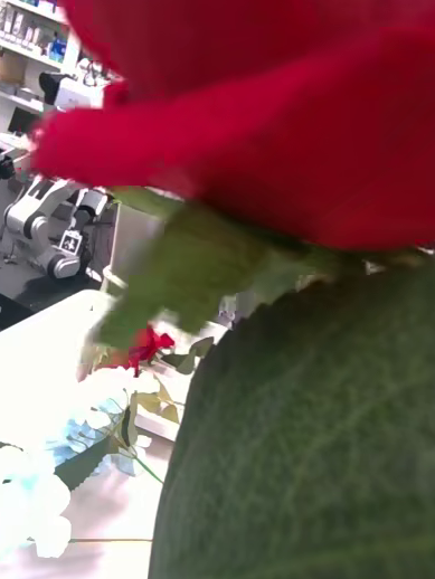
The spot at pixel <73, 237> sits 2.06 m from the camera.
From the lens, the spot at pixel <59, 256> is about 2.34 m away.
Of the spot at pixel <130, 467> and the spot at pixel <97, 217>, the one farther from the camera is the spot at pixel <97, 217>.
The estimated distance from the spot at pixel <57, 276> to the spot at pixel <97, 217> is 0.46 m.
